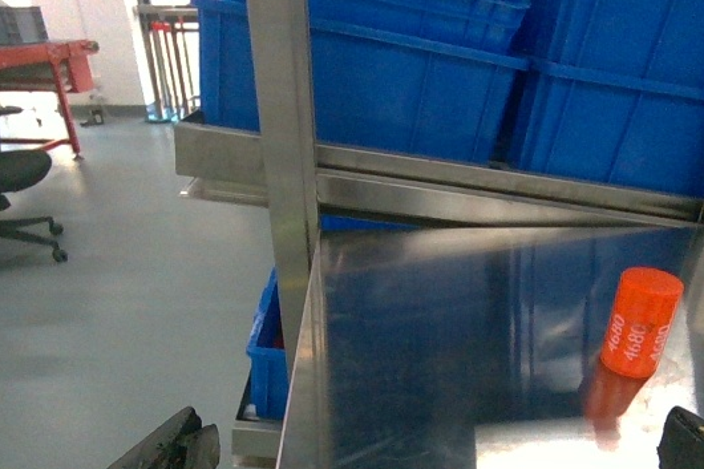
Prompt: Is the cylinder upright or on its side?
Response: Standing upright

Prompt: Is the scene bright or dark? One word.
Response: Bright

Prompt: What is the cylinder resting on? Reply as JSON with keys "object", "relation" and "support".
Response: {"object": "orange-red cylinder", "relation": "on", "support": "shiny metal surface"}

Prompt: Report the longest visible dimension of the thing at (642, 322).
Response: approx. 9.4 centimeters

